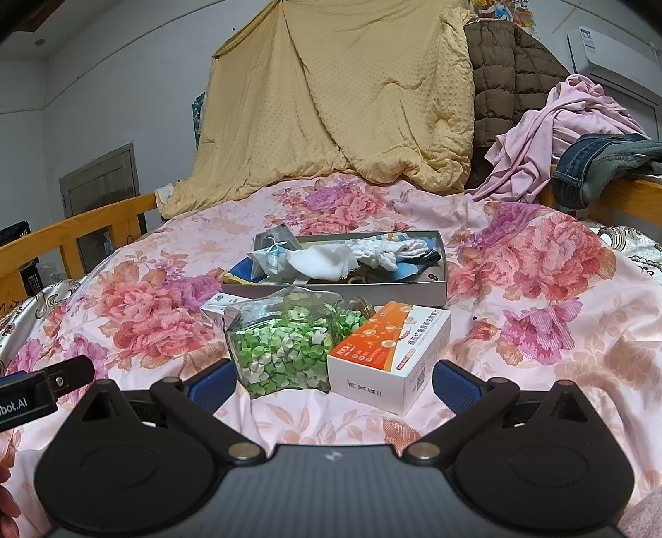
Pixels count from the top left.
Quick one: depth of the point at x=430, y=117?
Depth: 87.0 centimeters.

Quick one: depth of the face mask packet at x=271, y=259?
Depth: 47.0 centimeters.

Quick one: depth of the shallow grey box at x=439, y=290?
Depth: 37.8 centimeters.

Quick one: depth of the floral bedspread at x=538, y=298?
Depth: 31.1 centimeters.

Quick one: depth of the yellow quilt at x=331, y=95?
Depth: 101.1 centimeters.

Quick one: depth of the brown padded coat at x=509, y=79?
Depth: 63.4 centimeters.

